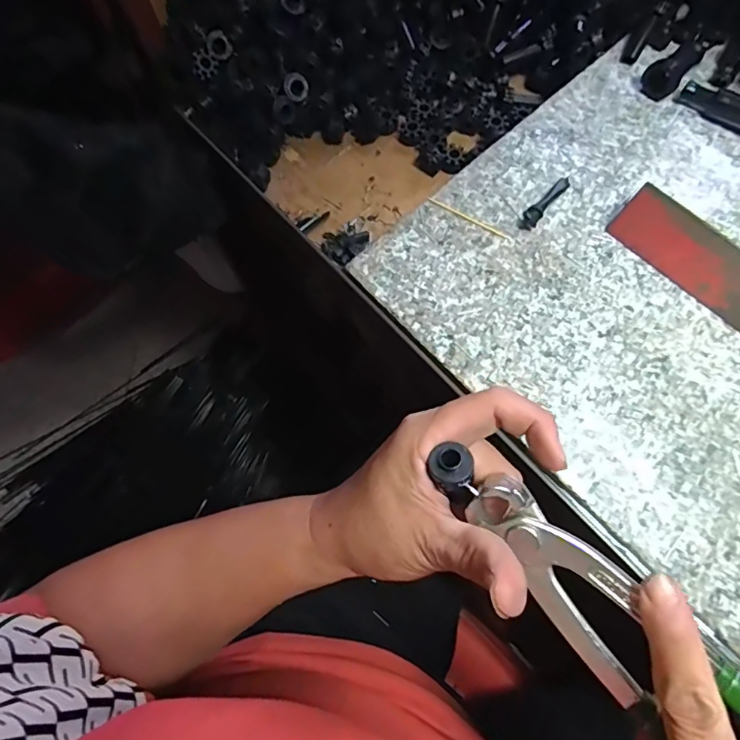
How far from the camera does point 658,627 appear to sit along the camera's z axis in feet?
0.592

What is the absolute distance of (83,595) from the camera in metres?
0.269

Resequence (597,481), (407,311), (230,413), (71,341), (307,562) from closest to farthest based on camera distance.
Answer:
(307,562), (597,481), (407,311), (230,413), (71,341)

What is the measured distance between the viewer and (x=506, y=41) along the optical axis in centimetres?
38.7

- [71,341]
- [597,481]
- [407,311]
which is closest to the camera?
[597,481]

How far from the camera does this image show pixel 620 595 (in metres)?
0.192

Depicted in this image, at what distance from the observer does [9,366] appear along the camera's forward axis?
4.381 feet

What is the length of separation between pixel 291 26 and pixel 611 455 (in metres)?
0.368

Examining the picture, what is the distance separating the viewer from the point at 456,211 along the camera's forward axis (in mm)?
340

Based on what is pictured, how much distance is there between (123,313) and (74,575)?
3.630 feet

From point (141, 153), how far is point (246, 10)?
0.130 m

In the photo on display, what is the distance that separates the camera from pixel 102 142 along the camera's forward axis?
14.98 inches

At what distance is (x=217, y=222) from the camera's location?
407mm

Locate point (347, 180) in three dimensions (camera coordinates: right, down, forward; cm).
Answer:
(-1.7, -14.4, 37.9)

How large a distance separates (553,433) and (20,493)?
1251 mm

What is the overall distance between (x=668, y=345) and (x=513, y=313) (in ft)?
0.315

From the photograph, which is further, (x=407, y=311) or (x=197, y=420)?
(x=197, y=420)

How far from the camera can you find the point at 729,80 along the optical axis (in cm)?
36.0

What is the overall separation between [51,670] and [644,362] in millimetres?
353

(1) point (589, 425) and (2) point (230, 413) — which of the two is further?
(2) point (230, 413)

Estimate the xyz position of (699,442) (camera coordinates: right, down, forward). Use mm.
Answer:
(191, 42, 289)

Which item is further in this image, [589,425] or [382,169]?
[382,169]

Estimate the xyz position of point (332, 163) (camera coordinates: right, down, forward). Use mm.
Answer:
(-29, -160, 387)
